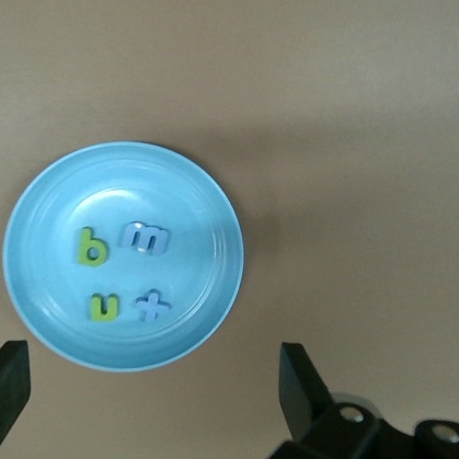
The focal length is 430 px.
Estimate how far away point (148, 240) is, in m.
0.371
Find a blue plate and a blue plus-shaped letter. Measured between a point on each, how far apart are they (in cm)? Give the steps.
Blue plate: at (123, 255), depth ≈ 37.7 cm
Blue plus-shaped letter: at (149, 305), depth ≈ 38.0 cm
Offset in the image plane ≈ 5.0 cm
Depth offset = 38.0 - 37.7 = 0.3 cm
Distance = √(offset in the image plane² + depth offset²) = √(5.0² + 0.3²) = 5.0 cm
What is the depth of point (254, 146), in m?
0.377
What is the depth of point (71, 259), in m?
0.373
